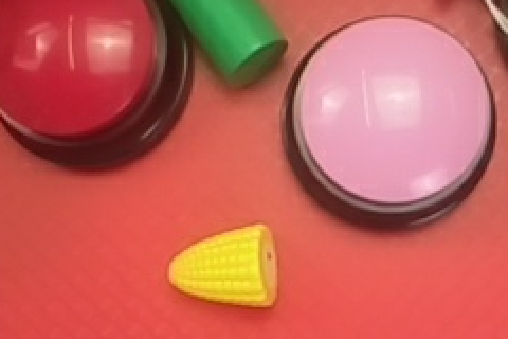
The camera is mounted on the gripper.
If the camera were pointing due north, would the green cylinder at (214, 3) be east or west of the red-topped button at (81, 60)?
east
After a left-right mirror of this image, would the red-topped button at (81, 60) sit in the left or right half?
right
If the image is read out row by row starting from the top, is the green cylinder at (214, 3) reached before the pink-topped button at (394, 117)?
yes
